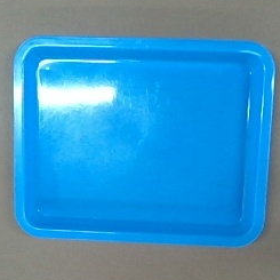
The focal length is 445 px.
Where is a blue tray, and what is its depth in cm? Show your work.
Location: (144, 138)
Edges: (14, 137), (270, 144)
Span in pixels = sqrt((270 - 14)^2 + (144 - 137)^2) = 256 px
True span: about 33.5 cm
Distance from the camera = focal length * true span / span in pixels = 445 * 33.5 / 256 = 58.2 cm
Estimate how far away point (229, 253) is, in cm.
62.2
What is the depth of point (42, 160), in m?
0.613
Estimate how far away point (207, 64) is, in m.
0.585
